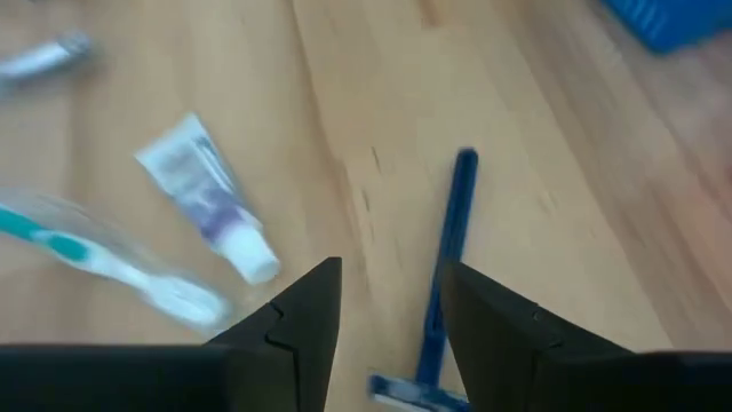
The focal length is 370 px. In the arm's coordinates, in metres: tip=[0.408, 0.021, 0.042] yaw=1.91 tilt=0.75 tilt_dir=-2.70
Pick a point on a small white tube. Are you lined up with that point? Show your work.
Small white tube: pixel (181, 160)
Spot straight below the gripper: (400, 299)
Gap right in the image ≈ -0.105 m
Gap up in the image ≈ 0.066 m
Image right, in the arm's axes = (cos(yaw), sin(yaw)) = (cos(1.91), sin(1.91)) = (-0.333, 0.943)
Image up, in the arm's axes = (-sin(yaw), cos(yaw)) = (-0.943, -0.333)
Move = gap right × image right + gap up × image up = -0.105 × (-0.333, 0.943) + 0.066 × (-0.943, -0.333) = (-0.027, -0.121) m
New position = tip + move = (0.408, 0.021) + (-0.027, -0.121) = (0.381, -0.100) m
Length of the move = √((-0.027)² + (-0.121)²) = 0.124 m
Lined up (within 0.02 m)? 0.124 ≥ 0.02, so no
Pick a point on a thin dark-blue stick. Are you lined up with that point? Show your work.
Thin dark-blue stick: pixel (466, 164)
Spot straight below the gripper: (400, 299)
Gap right in the image ≈ 0.032 m
Gap up in the image ≈ 0.060 m
Image right, in the arm's axes = (cos(yaw), sin(yaw)) = (cos(1.91), sin(1.91)) = (-0.333, 0.943)
Image up, in the arm's axes = (-sin(yaw), cos(yaw)) = (-0.943, -0.333)
Move = gap right × image right + gap up × image up = 0.032 × (-0.333, 0.943) + 0.060 × (-0.943, -0.333) = (-0.067, 0.010) m
New position = tip + move = (0.408, 0.021) + (-0.067, 0.010) = (0.341, 0.031) m
Length of the move = √((-0.067)² + 0.010²) = 0.068 m
Lined up (within 0.02 m)? 0.068 ≥ 0.02, so no
